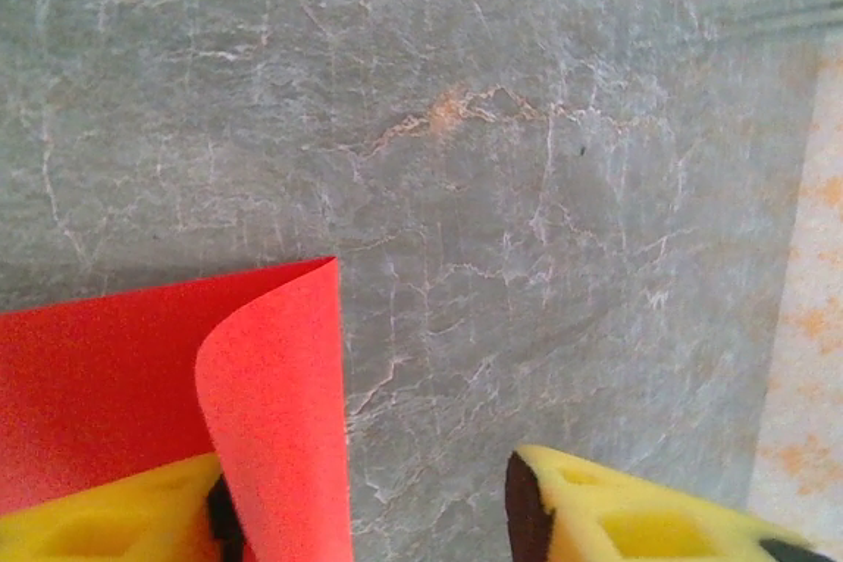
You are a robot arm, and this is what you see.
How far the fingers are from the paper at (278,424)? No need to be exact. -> 3 centimetres
